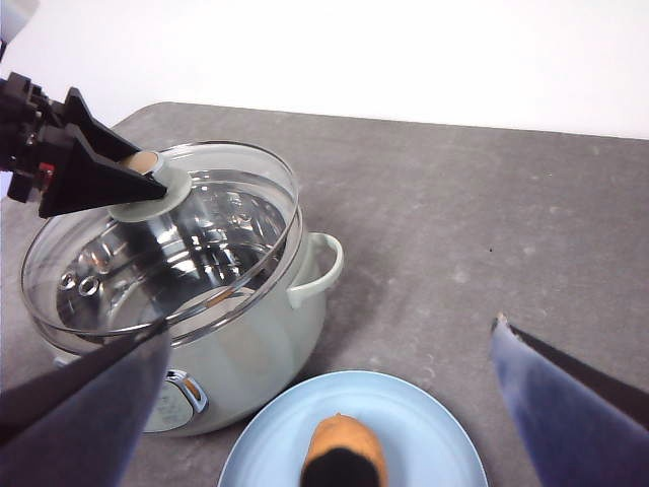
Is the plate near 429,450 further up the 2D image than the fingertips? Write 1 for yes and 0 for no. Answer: 0.
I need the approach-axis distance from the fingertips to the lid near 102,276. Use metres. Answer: 0.304 metres or so.
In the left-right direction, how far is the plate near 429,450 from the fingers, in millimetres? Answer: Close to 78 millimetres to the right.
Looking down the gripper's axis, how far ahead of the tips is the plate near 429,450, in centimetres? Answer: About 16.7 centimetres along the axis.
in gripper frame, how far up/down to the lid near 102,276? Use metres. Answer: Move 0.128 metres down.
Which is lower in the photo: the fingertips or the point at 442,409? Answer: In the photo, the point at 442,409 appears lower than the fingertips.
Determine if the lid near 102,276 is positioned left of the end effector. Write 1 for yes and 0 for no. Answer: 1
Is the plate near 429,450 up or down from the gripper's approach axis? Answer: Shift down.
